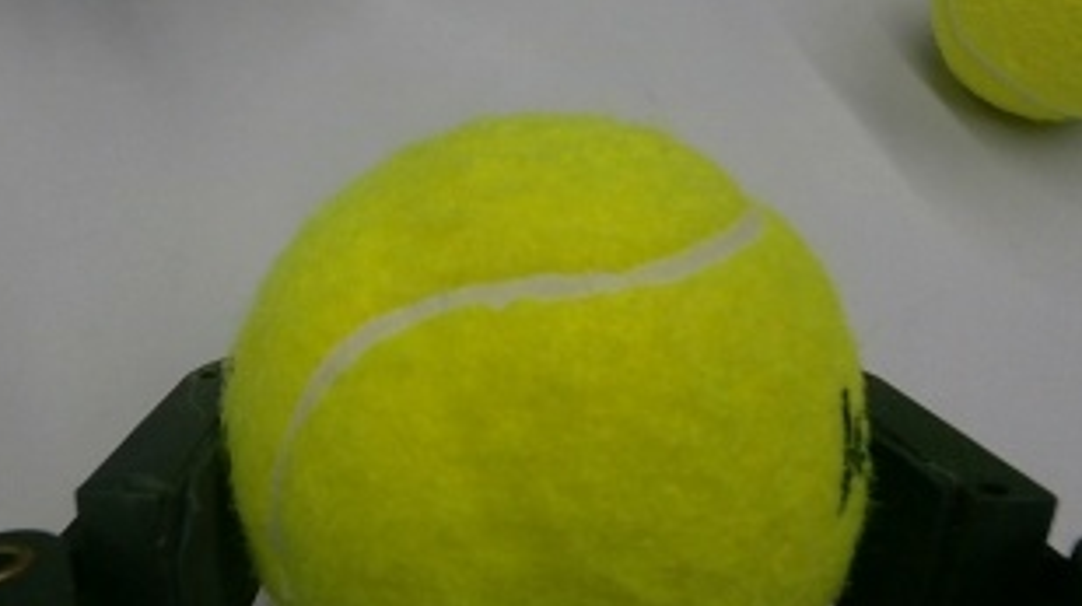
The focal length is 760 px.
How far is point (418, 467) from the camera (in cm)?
6.0
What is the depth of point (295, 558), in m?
0.07
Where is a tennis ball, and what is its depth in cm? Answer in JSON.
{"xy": [548, 429], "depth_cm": 5.8}
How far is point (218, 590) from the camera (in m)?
0.08
